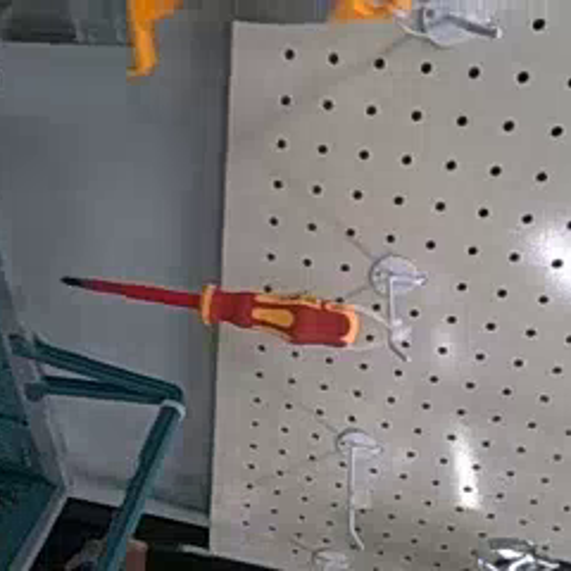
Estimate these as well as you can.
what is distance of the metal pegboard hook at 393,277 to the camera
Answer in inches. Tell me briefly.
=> Close to 15.2 inches.
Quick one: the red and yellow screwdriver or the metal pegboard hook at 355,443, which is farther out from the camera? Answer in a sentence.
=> The metal pegboard hook is the more distant one.
